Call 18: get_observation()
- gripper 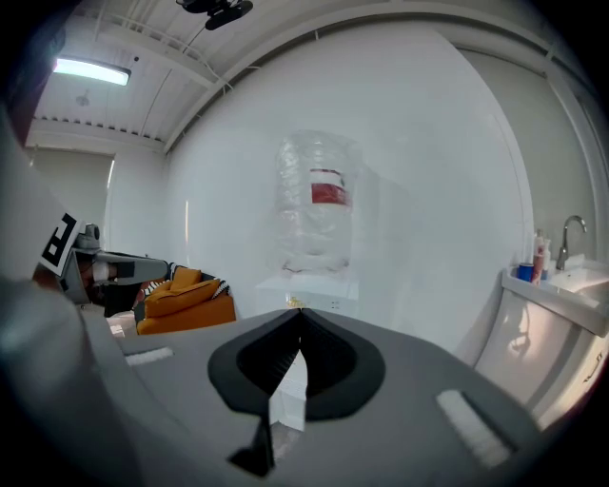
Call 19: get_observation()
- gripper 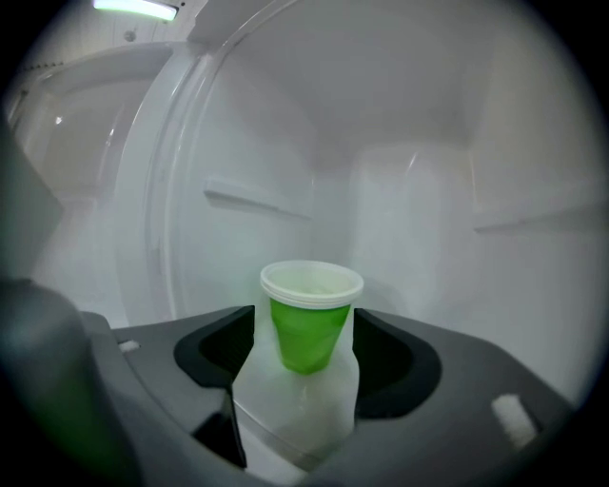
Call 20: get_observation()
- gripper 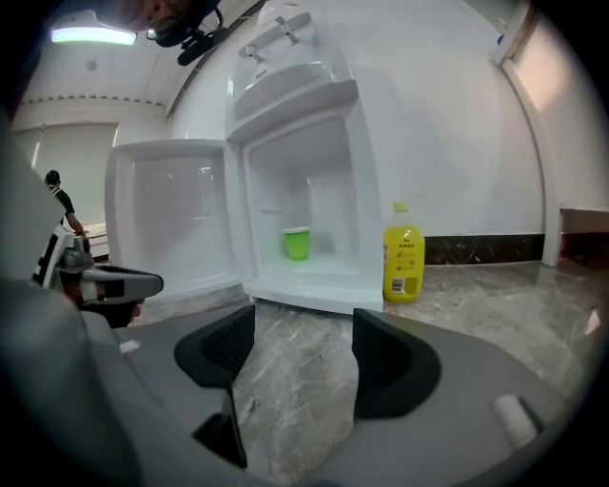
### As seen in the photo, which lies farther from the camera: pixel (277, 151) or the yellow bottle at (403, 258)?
Pixel (277, 151).

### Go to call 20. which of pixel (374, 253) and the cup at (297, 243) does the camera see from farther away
The cup at (297, 243).

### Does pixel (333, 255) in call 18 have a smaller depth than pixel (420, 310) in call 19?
No.

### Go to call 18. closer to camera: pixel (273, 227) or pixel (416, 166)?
Pixel (416, 166).

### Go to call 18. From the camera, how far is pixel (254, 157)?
About 94 cm.

